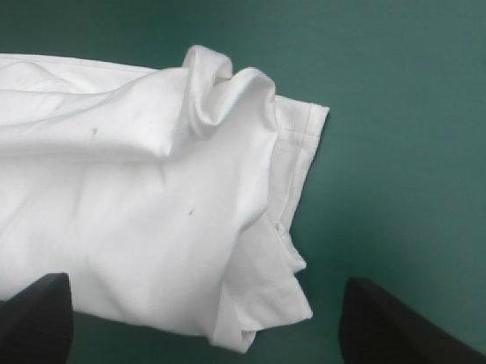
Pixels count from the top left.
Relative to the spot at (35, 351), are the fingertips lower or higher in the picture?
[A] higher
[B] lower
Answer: A
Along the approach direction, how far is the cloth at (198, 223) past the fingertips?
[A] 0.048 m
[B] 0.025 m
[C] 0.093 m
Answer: C
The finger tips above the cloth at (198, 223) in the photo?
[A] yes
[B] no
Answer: B
